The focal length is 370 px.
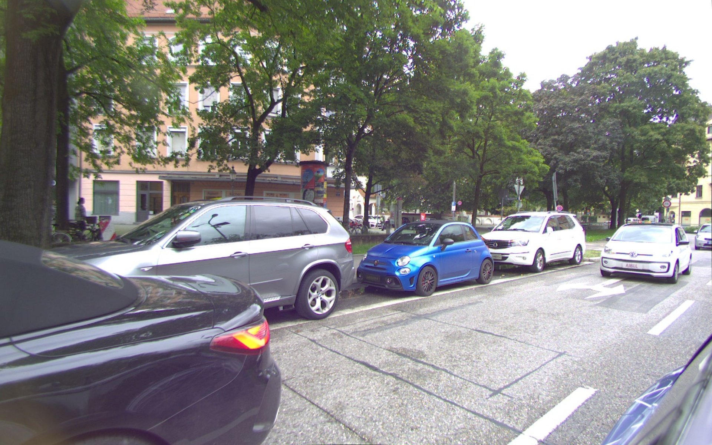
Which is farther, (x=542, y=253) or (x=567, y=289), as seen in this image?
(x=542, y=253)

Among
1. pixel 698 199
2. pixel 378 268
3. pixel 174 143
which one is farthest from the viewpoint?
pixel 698 199

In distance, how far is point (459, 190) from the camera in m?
44.7

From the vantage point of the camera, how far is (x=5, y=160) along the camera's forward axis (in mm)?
7602

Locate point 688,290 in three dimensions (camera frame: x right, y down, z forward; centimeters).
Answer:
(729, 150, 797)

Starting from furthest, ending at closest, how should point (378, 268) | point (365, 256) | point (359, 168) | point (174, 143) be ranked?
1. point (174, 143)
2. point (359, 168)
3. point (365, 256)
4. point (378, 268)

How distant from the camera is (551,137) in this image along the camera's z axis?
30.2 meters

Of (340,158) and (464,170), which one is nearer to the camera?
(340,158)

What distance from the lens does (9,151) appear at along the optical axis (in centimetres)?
763

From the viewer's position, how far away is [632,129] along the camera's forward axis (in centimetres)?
2917

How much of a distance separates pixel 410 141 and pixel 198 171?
2146 cm

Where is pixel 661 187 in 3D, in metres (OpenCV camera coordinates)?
(30.72, -2.93, 36.47)

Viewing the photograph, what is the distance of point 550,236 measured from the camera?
37.0 ft

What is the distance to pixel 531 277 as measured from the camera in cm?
953

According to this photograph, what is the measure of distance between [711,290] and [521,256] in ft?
13.0

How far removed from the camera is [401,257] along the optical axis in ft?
23.7

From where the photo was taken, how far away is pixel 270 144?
43.3 feet

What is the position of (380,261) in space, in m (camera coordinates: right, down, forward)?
(0.59, 0.84, 7.39)

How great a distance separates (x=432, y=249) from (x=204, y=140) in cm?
1624

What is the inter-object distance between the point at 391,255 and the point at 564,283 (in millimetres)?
4567

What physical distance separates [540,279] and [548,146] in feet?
79.2

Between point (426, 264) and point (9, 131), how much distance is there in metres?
9.00

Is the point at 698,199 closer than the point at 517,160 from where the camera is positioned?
No
